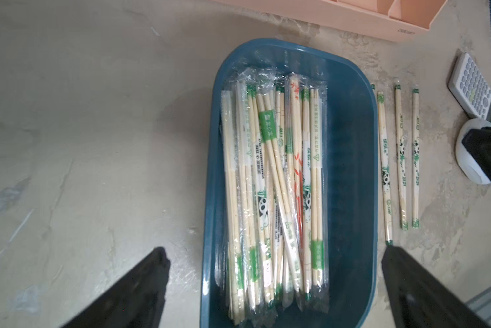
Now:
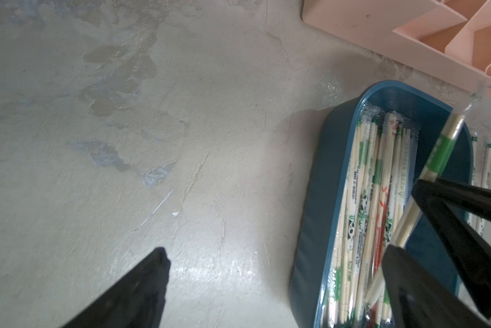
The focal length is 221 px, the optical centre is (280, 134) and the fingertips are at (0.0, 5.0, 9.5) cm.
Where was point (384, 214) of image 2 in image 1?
[300, 181]
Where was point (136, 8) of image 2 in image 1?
out of view
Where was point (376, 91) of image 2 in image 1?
[253, 54]
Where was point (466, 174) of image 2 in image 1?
[373, 124]
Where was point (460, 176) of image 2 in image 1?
[368, 127]
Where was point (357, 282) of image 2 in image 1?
[280, 256]
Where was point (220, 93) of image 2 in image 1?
[75, 88]
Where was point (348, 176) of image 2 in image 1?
[248, 151]
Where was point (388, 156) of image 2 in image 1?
[295, 122]
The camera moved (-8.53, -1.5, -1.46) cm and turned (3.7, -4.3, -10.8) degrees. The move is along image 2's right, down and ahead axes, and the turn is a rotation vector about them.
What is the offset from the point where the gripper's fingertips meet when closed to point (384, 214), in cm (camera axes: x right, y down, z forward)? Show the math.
Same point in image 1: (300, 181)
Lens distortion: small
Without the rotation = (300, 181) rotated by (-3.7, 4.3, 10.8) degrees = (306, 201)
Disparity in x = 306 - 384 = -78 px
Pixels from centre = 306 - 280 = 26 px
Depth = (focal length × move right - pixels from centre × move ahead) / disparity = (221 × (-8.53) - 26 × (-1.46)) / (-78) = (-1885.13 - (-37.96)) / (-78) = -1847.17 / (-78) = 23.7 cm
Right of the camera ≈ 11.2 cm
Down from the camera ≈ 8.0 cm
From the fingertips = (right, down, depth) - fingertips = (11.2, 8.0, 23.7) - (0.0, 5.0, 9.5) = (11.2, 3.0, 14.2) cm
Would the fingertips close on that exact spot? no
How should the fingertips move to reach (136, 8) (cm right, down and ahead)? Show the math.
Same point in image 1: out of view, so can't triangulate
Estimated depth ≈ 18.0 cm
Right of the camera ≈ -11.8 cm
Down from the camera ≈ -9.7 cm
From the fingertips = (right, down, depth) - fingertips = (-11.8, -9.7, 18.0) - (0.0, 5.0, 9.5) = (-11.8, -14.7, 8.5) cm
Would the fingertips close on that exact spot? no
